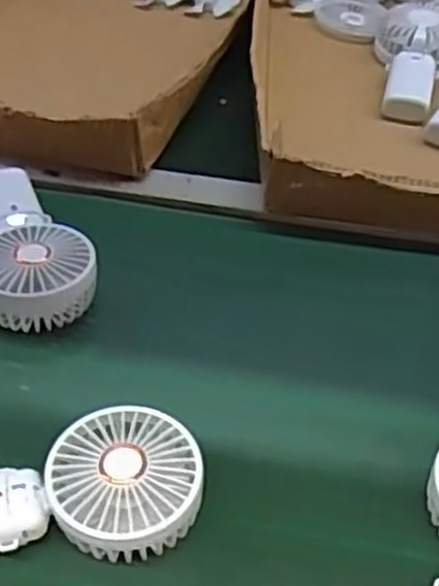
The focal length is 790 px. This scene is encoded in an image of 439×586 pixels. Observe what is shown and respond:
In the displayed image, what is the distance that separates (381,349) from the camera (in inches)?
23.05

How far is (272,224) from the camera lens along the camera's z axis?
0.68m

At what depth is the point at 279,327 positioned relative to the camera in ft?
1.95

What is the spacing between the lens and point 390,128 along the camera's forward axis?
0.78 m

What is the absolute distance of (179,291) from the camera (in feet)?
2.00

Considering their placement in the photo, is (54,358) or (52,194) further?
(52,194)

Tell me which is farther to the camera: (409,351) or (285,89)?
(285,89)

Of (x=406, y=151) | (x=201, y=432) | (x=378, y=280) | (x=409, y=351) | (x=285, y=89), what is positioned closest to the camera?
(x=201, y=432)

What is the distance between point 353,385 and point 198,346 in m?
0.12

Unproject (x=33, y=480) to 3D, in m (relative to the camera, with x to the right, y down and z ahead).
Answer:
(-0.107, 0.107, 0.441)

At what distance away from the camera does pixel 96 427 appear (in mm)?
462

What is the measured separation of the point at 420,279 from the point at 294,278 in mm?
102

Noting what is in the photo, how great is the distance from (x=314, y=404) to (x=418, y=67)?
417 millimetres

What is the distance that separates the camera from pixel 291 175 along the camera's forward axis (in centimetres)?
64.7

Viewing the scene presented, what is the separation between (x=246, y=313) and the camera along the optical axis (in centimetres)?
60.0

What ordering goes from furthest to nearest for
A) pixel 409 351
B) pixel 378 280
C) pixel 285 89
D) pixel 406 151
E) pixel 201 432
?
pixel 285 89 > pixel 406 151 > pixel 378 280 > pixel 409 351 > pixel 201 432

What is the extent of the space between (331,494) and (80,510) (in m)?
0.17

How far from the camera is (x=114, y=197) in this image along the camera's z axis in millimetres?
677

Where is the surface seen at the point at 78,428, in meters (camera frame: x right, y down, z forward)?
(-0.084, 0.081, 0.461)

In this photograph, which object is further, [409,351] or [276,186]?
[276,186]

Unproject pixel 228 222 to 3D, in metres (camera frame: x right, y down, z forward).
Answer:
(0.007, -0.059, 0.675)

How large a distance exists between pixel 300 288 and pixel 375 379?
99mm

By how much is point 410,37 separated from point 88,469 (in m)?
0.61
